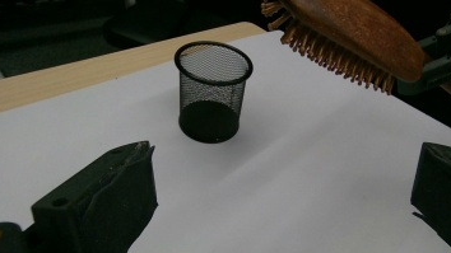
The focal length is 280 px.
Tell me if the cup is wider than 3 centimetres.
yes
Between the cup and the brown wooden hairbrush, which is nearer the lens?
The brown wooden hairbrush.
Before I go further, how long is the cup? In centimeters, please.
I make the cup about 12.8 centimetres.
